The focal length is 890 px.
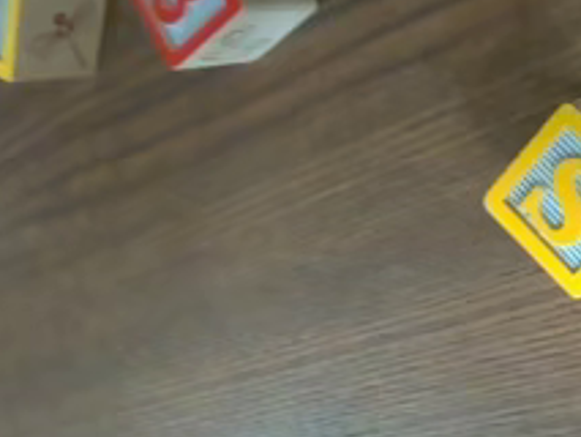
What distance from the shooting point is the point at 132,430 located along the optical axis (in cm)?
33.4

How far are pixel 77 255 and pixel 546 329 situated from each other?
0.576ft

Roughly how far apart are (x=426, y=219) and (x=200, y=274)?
8.8 cm

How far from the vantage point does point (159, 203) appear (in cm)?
29.8

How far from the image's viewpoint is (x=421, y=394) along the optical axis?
0.822 feet

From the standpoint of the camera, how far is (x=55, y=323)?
34.5cm

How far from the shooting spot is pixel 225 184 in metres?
0.28

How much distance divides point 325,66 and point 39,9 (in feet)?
0.28

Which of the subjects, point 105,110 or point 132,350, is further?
point 132,350

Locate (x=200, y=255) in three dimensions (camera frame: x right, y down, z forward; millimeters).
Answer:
(-27, 12, 292)

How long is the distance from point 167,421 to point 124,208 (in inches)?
3.00

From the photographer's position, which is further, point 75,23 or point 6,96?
point 6,96

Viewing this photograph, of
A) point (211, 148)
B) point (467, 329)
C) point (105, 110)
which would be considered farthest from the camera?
point (105, 110)

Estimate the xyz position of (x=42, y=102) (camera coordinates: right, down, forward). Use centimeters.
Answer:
(-8.0, -3.8, 32.0)

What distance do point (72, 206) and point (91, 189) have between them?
0.01 meters

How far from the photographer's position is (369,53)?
0.24 m

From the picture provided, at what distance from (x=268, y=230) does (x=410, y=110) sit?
6.3cm

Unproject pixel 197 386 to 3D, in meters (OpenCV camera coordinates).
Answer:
(-0.030, 0.057, 0.307)

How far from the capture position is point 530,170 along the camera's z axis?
183mm

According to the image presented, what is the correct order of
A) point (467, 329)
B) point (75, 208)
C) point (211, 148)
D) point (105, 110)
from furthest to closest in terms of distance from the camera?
point (75, 208), point (105, 110), point (211, 148), point (467, 329)

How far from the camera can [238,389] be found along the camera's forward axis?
11.62 inches

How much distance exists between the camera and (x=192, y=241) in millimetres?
293

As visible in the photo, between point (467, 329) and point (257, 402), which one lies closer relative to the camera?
point (467, 329)
